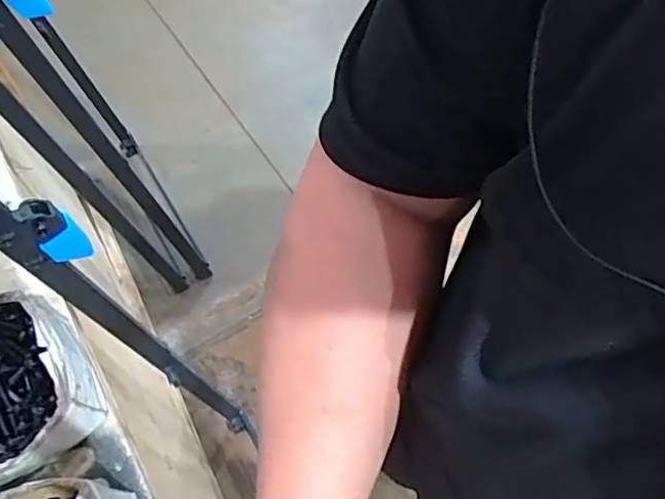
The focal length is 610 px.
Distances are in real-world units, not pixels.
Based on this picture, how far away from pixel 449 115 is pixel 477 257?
2.94 inches

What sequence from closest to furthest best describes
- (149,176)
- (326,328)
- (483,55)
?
(483,55) < (326,328) < (149,176)

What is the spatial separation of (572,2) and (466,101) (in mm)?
68

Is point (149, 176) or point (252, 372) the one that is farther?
point (149, 176)

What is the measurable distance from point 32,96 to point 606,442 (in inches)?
61.80

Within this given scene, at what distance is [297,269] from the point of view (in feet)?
1.058

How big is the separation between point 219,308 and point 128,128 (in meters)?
0.693

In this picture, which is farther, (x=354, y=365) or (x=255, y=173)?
(x=255, y=173)

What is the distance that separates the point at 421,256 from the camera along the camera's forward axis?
33.6 cm

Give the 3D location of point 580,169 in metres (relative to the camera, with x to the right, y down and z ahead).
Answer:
(0.075, -0.024, 0.183)

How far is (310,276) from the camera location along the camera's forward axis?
32.3cm

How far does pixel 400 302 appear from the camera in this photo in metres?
0.332

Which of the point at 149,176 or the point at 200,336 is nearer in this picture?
the point at 200,336

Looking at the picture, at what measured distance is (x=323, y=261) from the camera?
32.3cm

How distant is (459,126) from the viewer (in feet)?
0.816

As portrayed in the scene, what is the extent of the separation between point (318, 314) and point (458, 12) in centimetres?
16.7

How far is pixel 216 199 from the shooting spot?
1.782m

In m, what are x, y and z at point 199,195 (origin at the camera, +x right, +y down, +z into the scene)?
(-0.385, -0.156, 1.776)

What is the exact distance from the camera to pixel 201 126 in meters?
1.922

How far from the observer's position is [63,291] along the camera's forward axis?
26.08 inches

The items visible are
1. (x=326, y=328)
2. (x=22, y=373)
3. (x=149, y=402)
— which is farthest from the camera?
(x=149, y=402)

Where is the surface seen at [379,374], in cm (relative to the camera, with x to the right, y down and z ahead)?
(2.6, 6.9, 33.4)

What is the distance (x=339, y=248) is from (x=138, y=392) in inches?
28.99
